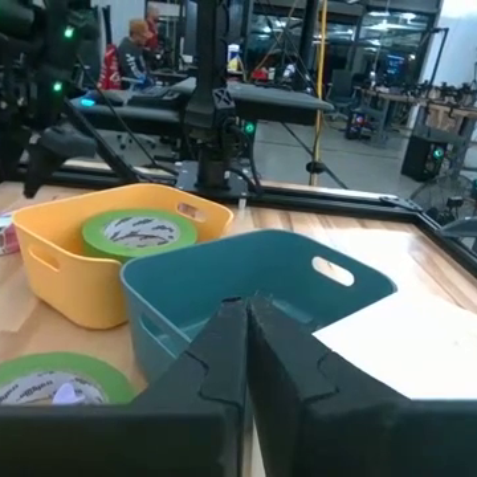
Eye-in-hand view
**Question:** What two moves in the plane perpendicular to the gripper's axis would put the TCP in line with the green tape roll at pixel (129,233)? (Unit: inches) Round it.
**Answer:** left 4 inches / down 4 inches

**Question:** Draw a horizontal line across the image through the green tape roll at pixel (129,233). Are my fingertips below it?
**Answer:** yes

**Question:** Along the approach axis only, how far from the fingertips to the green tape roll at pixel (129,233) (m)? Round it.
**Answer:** 0.31 metres

